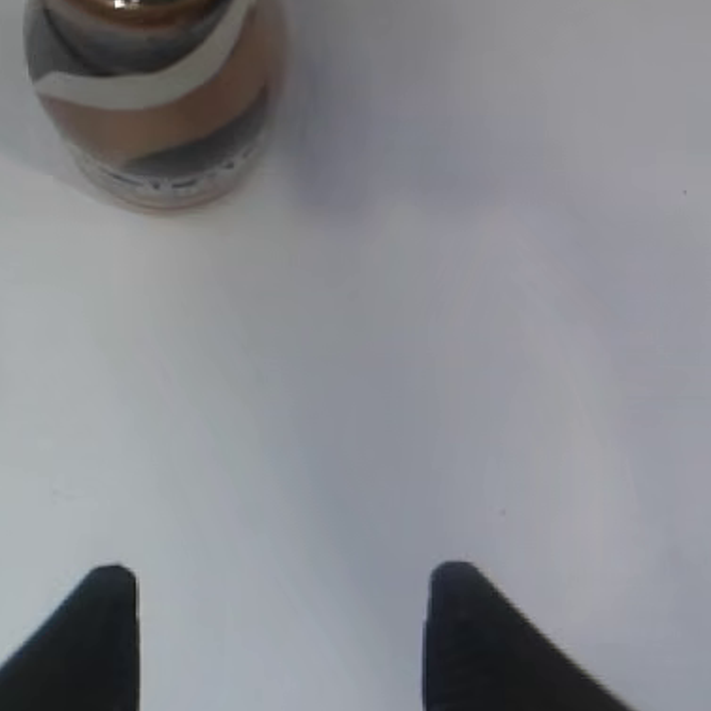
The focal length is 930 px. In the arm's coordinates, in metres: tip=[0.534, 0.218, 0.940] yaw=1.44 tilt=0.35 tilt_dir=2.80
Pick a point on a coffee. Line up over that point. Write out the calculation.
Coffee: at (155, 78)
Spot straight below the gripper: (235, 472)
Gap right in the image ≈ -0.020 m
Gap up in the image ≈ 0.088 m
Image right, in the arm's axes = (cos(yaw), sin(yaw)) = (cos(1.44), sin(1.44)) = (0.130, 0.991)
Image up, in the arm's axes = (-sin(yaw), cos(yaw)) = (-0.991, 0.130)
Move = gap right × image right + gap up × image up = -0.020 × (0.130, 0.991) + 0.088 × (-0.991, 0.130) = (-0.090, -0.008) m
Goal = tip + move = (0.534, 0.218) + (-0.090, -0.008) = (0.444, 0.210) m
Length of the move = √((-0.090)² + (-0.008)²) = 0.090 m
Already lined up (within 0.02 m)? 0.090 ≥ 0.02, so no
